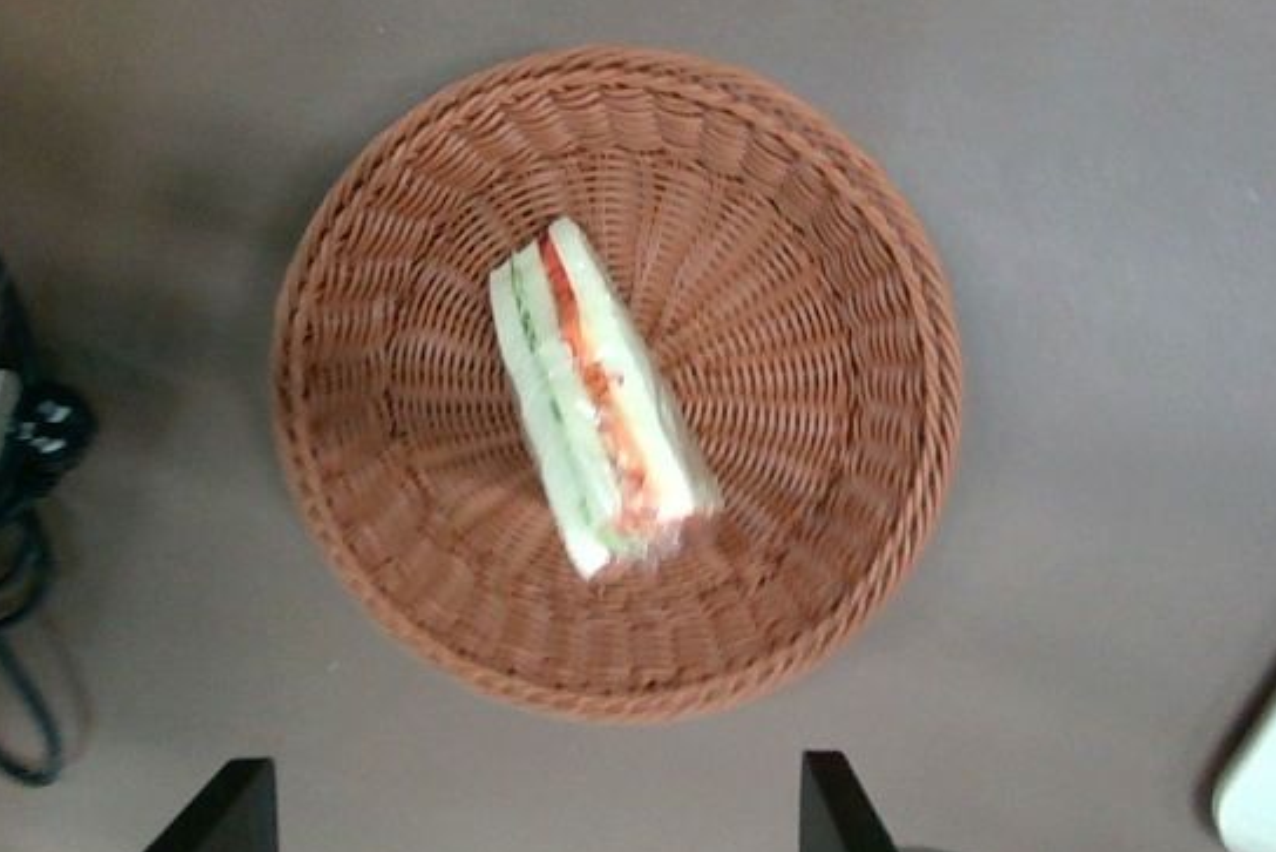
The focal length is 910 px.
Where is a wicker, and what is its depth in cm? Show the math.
Location: (772, 266)
Edges: (275, 383), (958, 383)
Span in pixels = 958 − 275 = 683 px
Real span ≈ 29.1 cm
Distance from the camera = focal length × real span ÷ span in pixels = 910 × 29.1 ÷ 683 = 38.8 cm
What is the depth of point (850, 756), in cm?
48.4
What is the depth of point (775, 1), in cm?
39.6
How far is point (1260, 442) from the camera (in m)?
0.44
